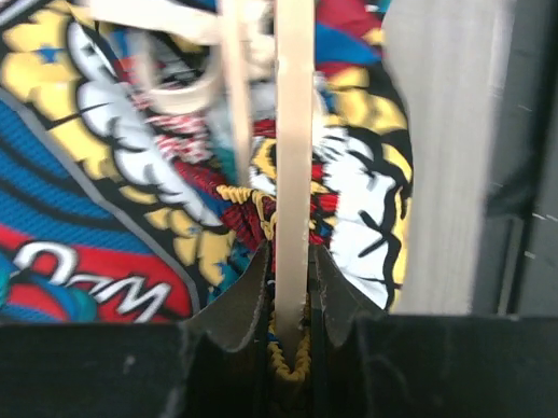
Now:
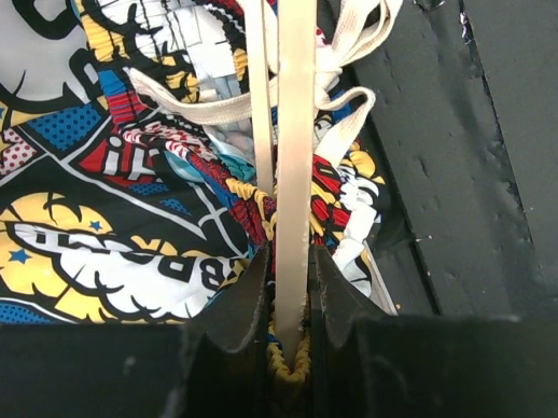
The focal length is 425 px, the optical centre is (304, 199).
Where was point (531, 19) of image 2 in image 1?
out of view
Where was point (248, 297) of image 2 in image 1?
on the gripper
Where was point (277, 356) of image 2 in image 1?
moved
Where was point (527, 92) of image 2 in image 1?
out of view
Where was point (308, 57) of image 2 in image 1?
moved
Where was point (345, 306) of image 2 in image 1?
on the gripper
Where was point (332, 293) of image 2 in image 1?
on the gripper
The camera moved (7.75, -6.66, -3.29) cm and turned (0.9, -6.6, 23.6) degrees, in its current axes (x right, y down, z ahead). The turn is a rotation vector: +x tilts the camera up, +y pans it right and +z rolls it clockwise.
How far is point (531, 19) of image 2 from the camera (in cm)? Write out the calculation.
Same point in image 1: out of view, so can't triangulate
Depth by eye: about 19.8 cm
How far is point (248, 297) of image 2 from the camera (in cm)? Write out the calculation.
Same point in image 1: it moves with the camera, so can't triangulate
Depth by eye: about 9.5 cm
